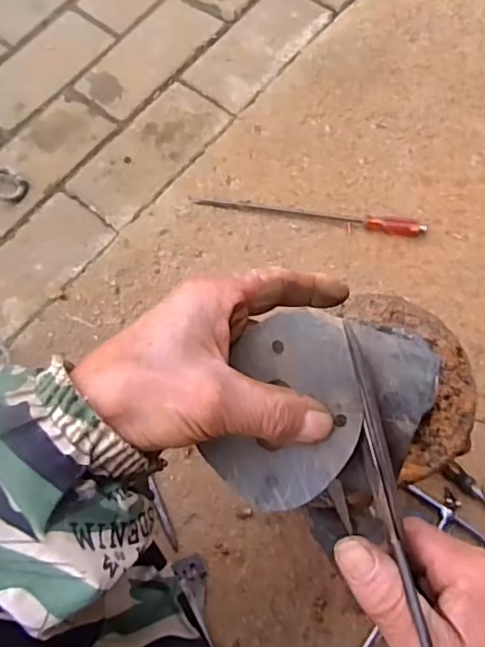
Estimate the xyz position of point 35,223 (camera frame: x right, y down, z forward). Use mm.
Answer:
(-360, -174, 978)

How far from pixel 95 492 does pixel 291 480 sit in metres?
0.09

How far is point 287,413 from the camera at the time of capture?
26.8 centimetres

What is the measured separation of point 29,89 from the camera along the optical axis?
3.561 feet

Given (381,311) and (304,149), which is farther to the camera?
(304,149)

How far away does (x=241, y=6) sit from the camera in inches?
45.36

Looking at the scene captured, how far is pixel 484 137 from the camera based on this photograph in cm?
103.6

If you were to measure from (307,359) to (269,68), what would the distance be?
37.19 inches

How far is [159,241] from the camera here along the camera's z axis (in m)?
0.97

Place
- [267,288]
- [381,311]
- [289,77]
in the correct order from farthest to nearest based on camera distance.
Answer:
[289,77], [381,311], [267,288]

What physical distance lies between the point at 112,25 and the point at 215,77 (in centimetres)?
25.5

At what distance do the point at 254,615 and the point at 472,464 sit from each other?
376 mm

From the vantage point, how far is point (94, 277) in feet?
3.09

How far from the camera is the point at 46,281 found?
0.95 m

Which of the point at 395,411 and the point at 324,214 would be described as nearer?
the point at 395,411

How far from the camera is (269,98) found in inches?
41.82

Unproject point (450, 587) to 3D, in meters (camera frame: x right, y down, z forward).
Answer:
(0.093, 0.119, 0.267)

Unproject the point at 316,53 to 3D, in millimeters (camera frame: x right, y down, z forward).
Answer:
(137, -510, 1101)

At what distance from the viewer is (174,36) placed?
1132 mm

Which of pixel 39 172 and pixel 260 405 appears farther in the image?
pixel 39 172

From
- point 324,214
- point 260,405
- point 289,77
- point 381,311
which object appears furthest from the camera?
point 289,77

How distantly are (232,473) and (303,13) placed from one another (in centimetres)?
109.8

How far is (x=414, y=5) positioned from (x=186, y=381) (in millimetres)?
1158
